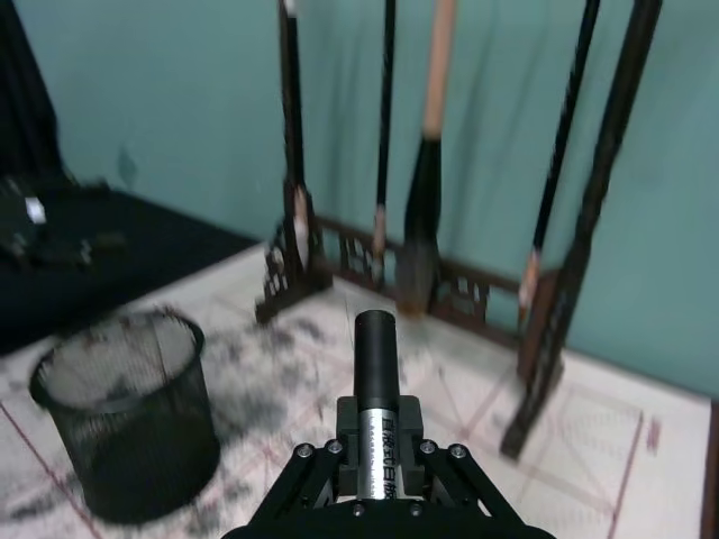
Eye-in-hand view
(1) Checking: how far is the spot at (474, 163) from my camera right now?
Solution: Approx. 16.2 in.
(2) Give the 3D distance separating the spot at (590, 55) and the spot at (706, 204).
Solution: Approx. 5.5 in.
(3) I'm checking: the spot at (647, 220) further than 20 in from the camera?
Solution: Nope.
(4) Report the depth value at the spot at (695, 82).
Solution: Approx. 11.6 in.
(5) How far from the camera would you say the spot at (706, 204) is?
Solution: Approx. 12.6 in.
